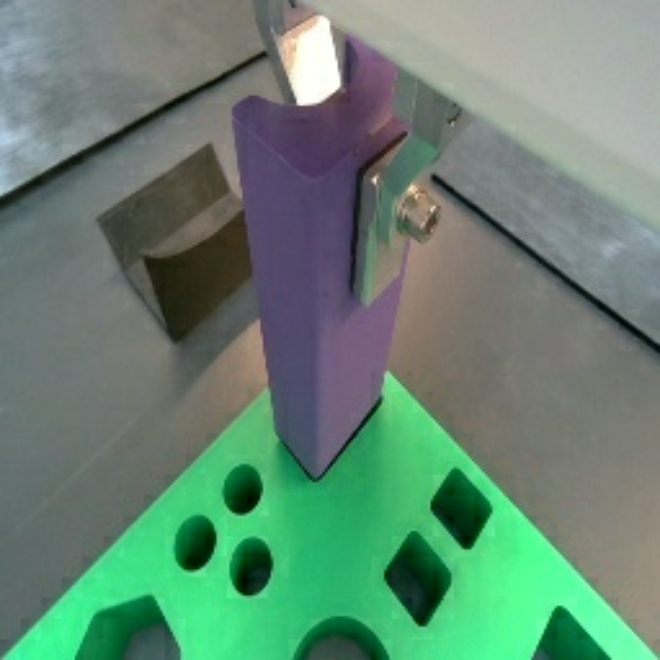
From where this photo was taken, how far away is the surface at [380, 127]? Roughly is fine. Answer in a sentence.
It's 122 millimetres away.
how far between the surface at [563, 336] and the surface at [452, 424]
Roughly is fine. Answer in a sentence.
It's about 124 millimetres.
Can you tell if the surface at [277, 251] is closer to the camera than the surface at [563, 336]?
yes
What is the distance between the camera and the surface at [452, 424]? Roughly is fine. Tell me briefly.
301 millimetres from the camera.
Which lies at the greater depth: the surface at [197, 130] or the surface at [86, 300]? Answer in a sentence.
The surface at [197, 130] is the more distant one.
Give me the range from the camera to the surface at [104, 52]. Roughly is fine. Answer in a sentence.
Its depth is about 437 millimetres.
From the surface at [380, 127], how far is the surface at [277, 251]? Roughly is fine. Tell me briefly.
Straight line: 47 millimetres.
